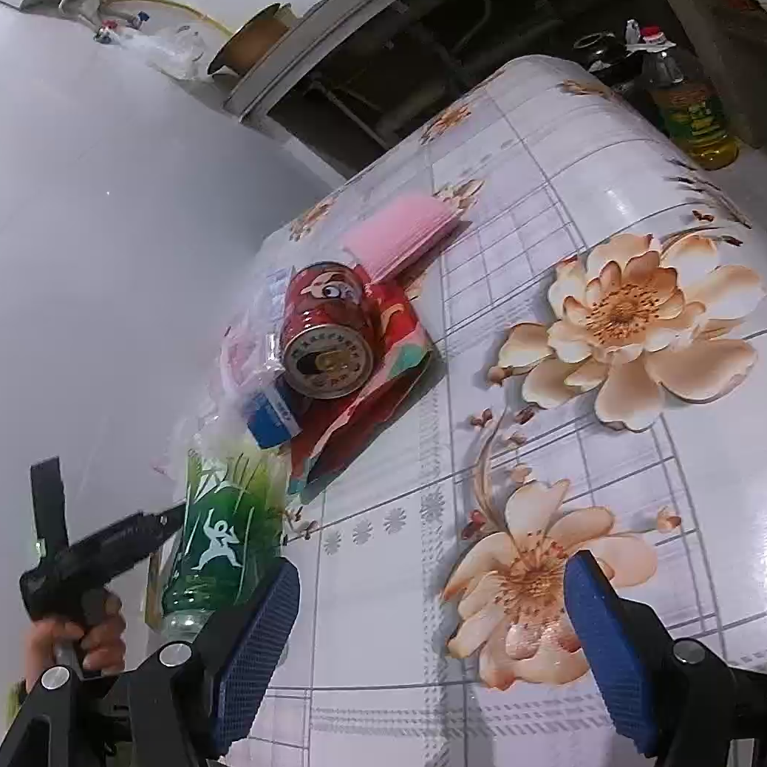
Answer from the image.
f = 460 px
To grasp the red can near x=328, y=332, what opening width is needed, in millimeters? Roughly 59 millimeters.
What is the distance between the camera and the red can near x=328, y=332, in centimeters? Roughly 27.1 centimeters.
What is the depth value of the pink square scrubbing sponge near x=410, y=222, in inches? Roughly 12.6 inches.
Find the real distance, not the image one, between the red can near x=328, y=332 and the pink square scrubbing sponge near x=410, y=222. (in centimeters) Roughly 12.3 centimeters.
